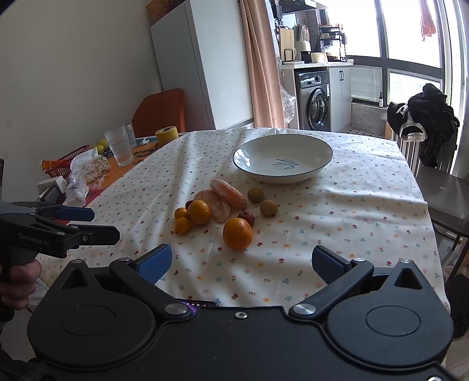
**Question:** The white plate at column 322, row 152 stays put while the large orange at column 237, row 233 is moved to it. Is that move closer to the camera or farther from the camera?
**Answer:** farther

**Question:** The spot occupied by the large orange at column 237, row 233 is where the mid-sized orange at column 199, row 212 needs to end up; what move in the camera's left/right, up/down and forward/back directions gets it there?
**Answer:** right 5.8 cm, down 2.2 cm and back 5.6 cm

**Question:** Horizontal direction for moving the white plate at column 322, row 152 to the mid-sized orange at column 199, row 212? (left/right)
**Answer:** left

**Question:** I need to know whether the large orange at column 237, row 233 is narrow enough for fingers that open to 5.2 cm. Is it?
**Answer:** yes

